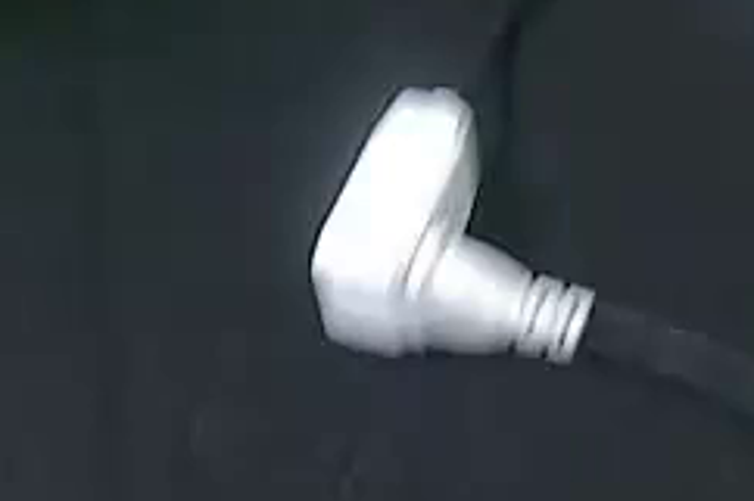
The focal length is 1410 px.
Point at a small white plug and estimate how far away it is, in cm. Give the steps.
Position in the image: (406, 284)
Edge pixels: (449, 349), (458, 97)
Span in the image = √((458 - 449)² + (349 - 97)²) = 252 px
Physical span ≈ 5.6 cm
Depth = focal length × physical span / span in the image = 1410 × 5.6 / 252 = 31.3 cm
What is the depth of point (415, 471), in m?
0.286
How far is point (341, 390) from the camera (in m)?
0.300
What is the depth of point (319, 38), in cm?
36.0
